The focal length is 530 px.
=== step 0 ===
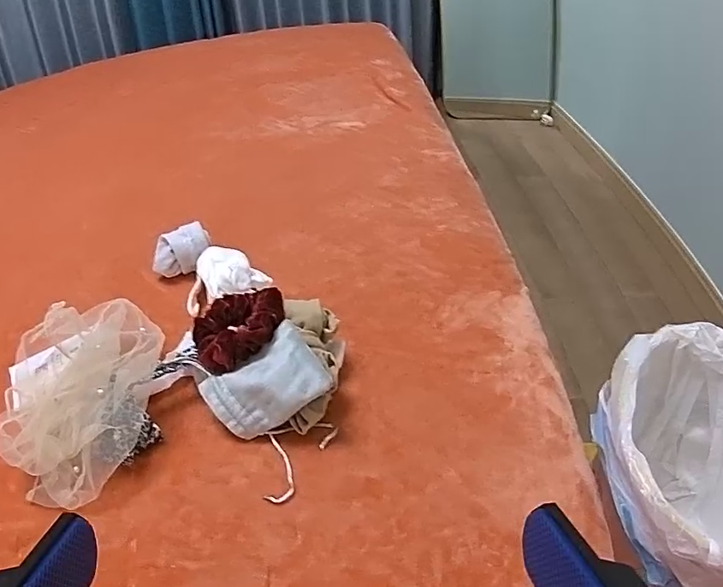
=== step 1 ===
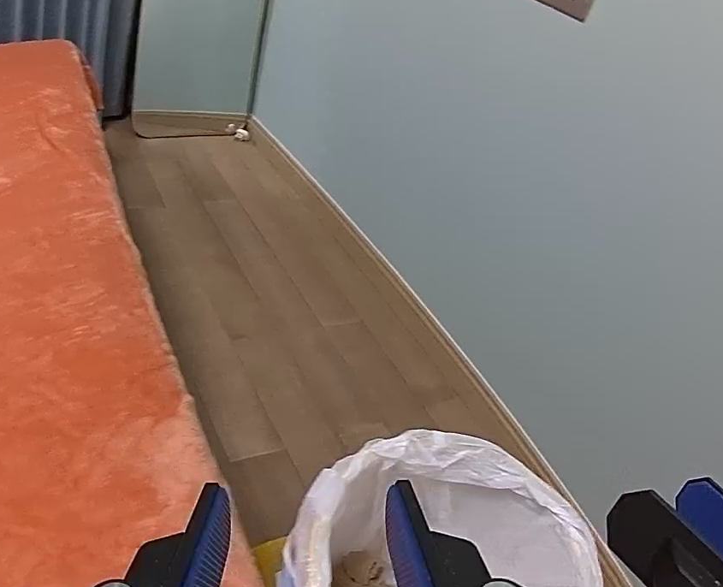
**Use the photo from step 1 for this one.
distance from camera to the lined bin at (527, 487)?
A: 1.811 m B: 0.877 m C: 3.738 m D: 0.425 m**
D

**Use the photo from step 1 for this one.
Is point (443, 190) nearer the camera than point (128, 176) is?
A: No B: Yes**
B

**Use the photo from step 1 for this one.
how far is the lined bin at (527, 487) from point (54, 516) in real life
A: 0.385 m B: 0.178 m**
A

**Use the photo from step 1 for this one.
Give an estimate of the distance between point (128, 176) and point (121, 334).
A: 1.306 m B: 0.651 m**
A

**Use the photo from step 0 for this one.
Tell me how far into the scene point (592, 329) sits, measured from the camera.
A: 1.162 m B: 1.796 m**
A

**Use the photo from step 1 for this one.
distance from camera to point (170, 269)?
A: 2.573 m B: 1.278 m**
B

